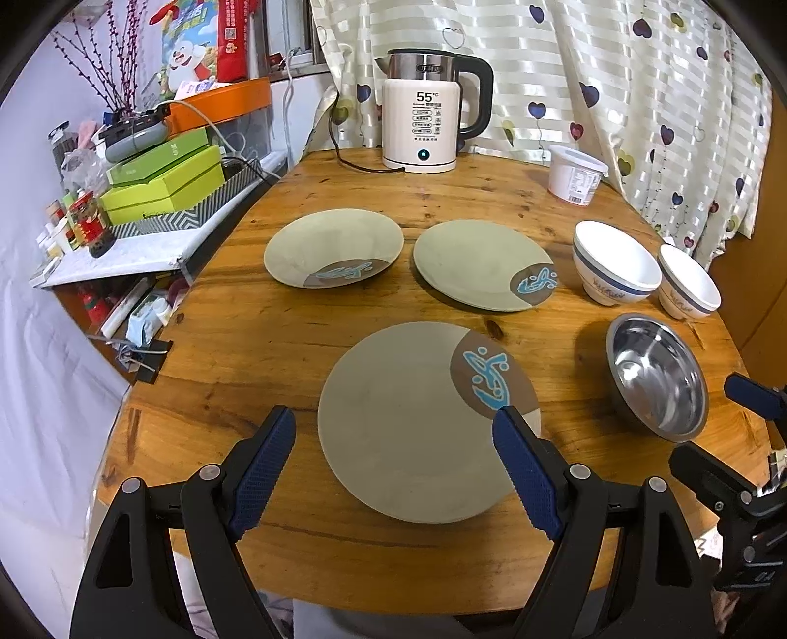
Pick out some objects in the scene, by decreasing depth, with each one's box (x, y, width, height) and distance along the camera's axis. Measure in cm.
1. white electric kettle: [382, 49, 111, 124]; 43.6 cm
2. orange box: [166, 77, 106, 59]; 40.7 cm
3. white plastic tub: [549, 145, 59, 61]; 39.6 cm
4. green box: [101, 146, 124, 79]; 37.0 cm
5. beige plate: [264, 209, 140, 79]; 31.5 cm
6. beige plate: [414, 220, 144, 92]; 29.8 cm
7. white bowl: [573, 221, 89, 85]; 27.4 cm
8. beige plate: [318, 322, 223, 201]; 19.9 cm

